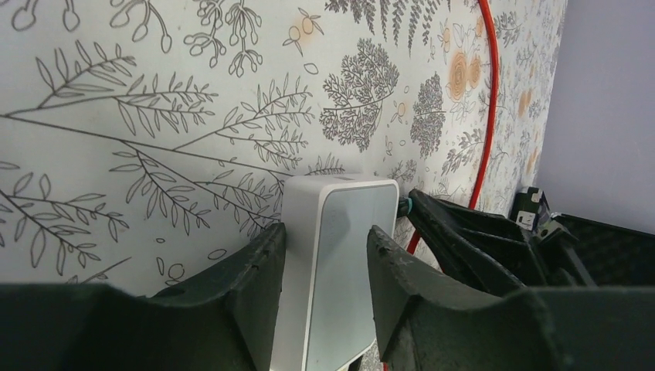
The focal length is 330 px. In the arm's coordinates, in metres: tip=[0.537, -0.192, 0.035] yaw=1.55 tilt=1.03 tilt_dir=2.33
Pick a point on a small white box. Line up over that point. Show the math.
Small white box: pixel (333, 204)
Spot straight below the gripper: (324, 230)
Offset right in the image ≈ 0.001 m
Offset up in the image ≈ 0.013 m
Image right, in the arm's axes = (cos(yaw), sin(yaw)) = (cos(1.55), sin(1.55)) = (0.021, 1.000)
Image up, in the arm's axes = (-sin(yaw), cos(yaw)) = (-1.000, 0.021)
Move = offset right * image right + offset up * image up = 0.001 * (0.021, 1.000) + 0.013 * (-1.000, 0.021) = (-0.013, 0.001) m
Goal = tip + move = (0.537, -0.192) + (-0.013, 0.001) = (0.524, -0.191) m
Length of the move = sqrt((-0.013)^2 + 0.001^2) = 0.013 m
Lined up to begin with (within 0.02 m)? 0.013 < 0.02, so yes
